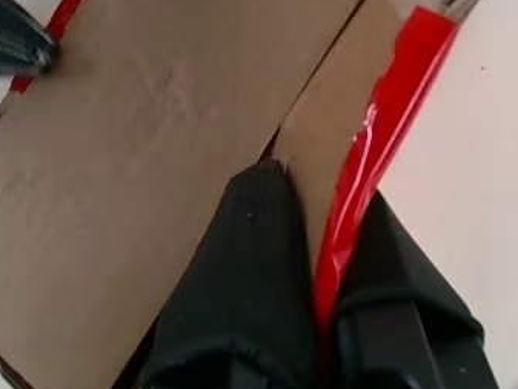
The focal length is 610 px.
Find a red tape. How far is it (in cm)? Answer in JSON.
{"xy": [423, 42], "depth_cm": 6.1}
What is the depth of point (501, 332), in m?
0.210
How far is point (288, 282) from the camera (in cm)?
6.1
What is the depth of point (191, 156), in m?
0.114
